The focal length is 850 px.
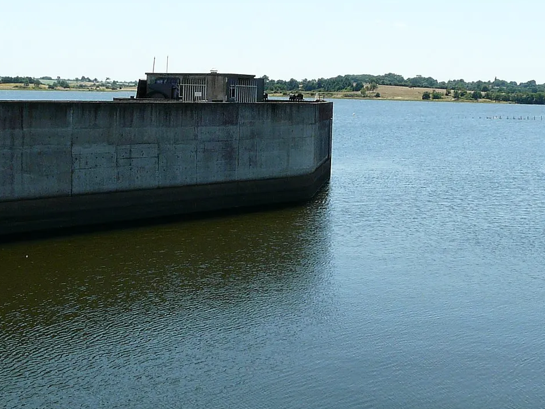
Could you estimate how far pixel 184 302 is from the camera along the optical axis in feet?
61.3

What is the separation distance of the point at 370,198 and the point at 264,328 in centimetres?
1995

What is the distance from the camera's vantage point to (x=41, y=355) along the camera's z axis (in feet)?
48.0

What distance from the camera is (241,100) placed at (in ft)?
115

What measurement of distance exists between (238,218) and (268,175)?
11.3ft

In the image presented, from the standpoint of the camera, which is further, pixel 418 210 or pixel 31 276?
pixel 418 210

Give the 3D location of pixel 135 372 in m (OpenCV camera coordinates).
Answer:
(-2.29, 2.80, 14.03)

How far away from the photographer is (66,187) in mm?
26105

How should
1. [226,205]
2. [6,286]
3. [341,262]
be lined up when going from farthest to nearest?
[226,205] > [341,262] > [6,286]

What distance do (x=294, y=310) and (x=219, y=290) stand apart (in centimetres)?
231

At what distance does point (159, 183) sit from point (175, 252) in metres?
5.57

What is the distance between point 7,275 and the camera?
2013 cm

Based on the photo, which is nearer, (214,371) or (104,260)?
(214,371)

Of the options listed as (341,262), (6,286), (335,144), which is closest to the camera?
(6,286)

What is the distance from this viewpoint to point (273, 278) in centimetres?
2145

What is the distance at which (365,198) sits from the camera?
120ft

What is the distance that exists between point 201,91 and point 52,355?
2156cm

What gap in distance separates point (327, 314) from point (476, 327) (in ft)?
9.99

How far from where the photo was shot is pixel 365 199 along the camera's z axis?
36.1m

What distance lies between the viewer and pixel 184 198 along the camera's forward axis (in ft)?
97.7

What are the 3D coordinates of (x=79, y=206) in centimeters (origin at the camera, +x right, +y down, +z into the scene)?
(-613, 7, 2646)

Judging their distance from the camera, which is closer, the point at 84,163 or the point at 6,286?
the point at 6,286

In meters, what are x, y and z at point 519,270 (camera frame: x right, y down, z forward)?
(6.55, 1.76, 22.92)
